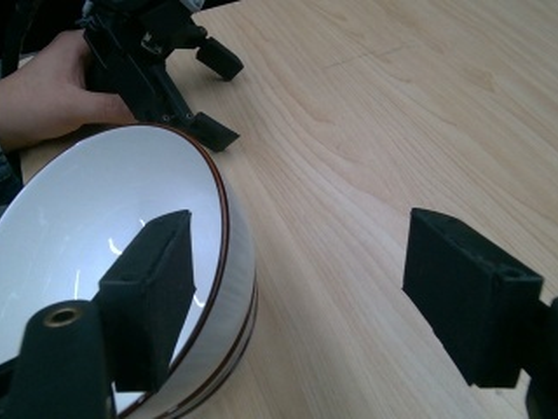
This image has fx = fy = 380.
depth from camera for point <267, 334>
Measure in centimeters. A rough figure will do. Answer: 24 cm.
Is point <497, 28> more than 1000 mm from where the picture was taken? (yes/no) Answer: No.
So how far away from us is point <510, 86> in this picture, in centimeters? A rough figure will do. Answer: 36 cm.
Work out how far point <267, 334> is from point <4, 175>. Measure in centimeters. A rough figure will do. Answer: 23 cm.
